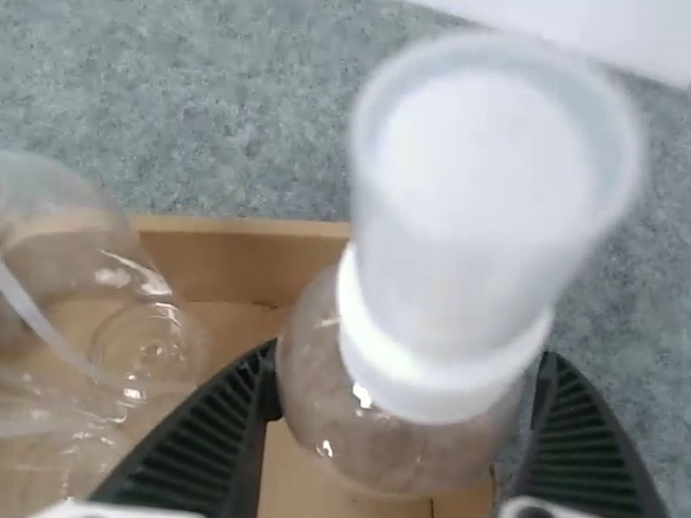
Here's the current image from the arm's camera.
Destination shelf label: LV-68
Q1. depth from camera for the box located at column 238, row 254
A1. 5.7 inches

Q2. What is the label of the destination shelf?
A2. The destination shelf is labelled LV-68.

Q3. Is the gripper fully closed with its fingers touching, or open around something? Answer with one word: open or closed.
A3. Open

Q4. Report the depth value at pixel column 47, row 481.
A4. 5.9 inches

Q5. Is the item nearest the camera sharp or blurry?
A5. Blurry

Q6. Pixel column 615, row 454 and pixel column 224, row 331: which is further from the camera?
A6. Pixel column 224, row 331

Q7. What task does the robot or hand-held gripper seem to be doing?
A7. Moving bottles into or out of a box

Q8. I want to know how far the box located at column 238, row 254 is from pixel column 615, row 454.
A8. 4.0 inches

